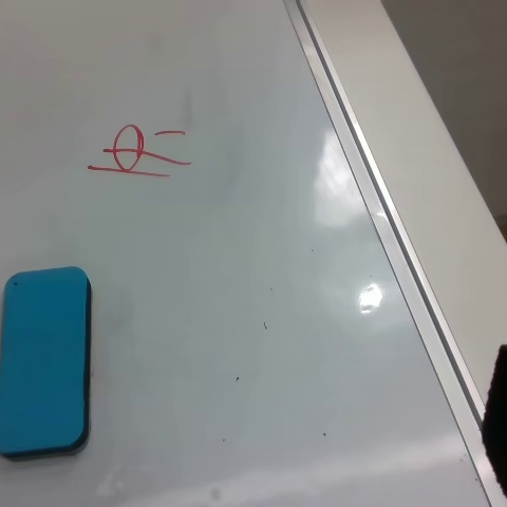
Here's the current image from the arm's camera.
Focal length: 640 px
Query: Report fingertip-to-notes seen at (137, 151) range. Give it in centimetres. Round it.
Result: It measures 39 cm.
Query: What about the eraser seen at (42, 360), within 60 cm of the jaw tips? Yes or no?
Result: yes
